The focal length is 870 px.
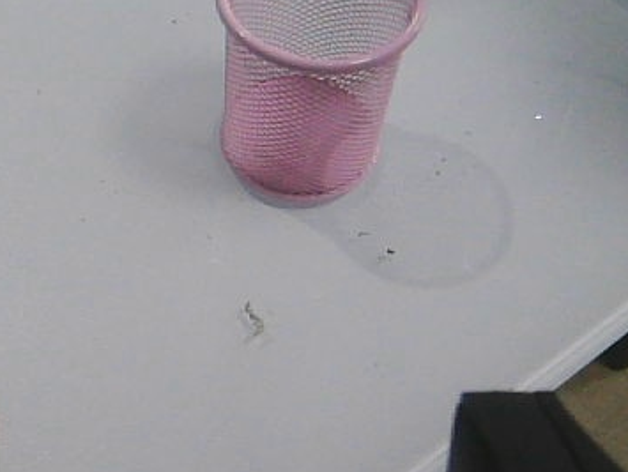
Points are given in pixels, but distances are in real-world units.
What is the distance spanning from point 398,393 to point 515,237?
0.342ft

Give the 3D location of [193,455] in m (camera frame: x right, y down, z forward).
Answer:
(-0.050, 0.091, 0.356)

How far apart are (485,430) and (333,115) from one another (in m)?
0.287

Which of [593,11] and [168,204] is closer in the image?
[168,204]

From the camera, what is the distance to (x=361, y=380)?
0.383 m

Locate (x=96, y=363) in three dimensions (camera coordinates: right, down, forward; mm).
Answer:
(-95, 56, 373)

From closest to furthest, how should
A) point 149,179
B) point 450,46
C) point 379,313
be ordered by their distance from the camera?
point 379,313 → point 149,179 → point 450,46

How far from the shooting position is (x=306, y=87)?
0.360m

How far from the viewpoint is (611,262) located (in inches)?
16.95

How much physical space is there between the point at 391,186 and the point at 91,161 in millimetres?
152

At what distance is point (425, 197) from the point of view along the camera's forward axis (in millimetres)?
440

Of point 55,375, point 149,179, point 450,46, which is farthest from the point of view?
point 450,46

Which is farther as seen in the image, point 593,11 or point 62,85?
point 593,11

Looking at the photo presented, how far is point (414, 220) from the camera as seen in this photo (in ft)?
1.416

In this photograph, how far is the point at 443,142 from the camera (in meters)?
0.461

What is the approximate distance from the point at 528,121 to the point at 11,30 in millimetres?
286

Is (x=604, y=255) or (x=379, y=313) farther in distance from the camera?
(x=604, y=255)

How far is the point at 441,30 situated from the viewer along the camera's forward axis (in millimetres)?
505

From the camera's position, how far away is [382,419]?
14.73 inches

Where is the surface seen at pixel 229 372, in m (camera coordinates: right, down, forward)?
(-0.037, 0.060, 0.378)

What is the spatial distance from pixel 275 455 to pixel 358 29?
0.201m

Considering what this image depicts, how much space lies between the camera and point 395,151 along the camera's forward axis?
454mm

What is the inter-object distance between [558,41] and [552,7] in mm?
27
